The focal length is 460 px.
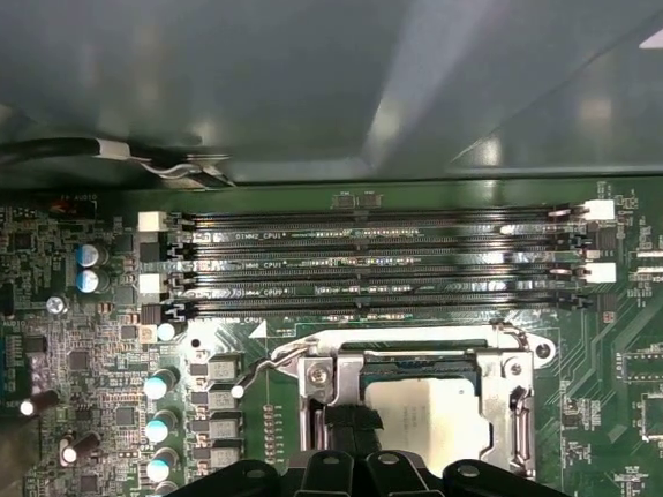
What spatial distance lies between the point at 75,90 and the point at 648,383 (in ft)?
0.67

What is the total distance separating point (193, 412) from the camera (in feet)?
0.54

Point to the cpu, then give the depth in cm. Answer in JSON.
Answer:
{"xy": [429, 414], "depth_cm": 16.0}

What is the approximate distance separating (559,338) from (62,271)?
18.6cm

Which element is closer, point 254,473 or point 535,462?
point 254,473

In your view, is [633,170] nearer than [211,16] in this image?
No

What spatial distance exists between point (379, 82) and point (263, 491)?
9.0cm

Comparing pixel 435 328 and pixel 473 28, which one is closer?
pixel 473 28

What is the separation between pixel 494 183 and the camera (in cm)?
16.7

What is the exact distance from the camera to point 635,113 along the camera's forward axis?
10.0 cm

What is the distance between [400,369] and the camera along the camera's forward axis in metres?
0.16

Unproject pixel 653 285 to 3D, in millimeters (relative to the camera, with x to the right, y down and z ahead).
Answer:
(120, 14, 171)

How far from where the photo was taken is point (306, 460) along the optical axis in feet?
0.38

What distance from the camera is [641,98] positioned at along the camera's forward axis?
0.09 metres

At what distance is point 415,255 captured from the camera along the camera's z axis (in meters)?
0.17

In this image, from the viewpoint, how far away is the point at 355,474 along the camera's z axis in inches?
4.70

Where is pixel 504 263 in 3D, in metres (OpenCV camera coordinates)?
(0.063, 0.005, 0.167)

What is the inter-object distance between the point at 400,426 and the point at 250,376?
0.06 m

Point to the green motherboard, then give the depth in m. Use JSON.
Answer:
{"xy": [638, 374], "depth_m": 0.170}
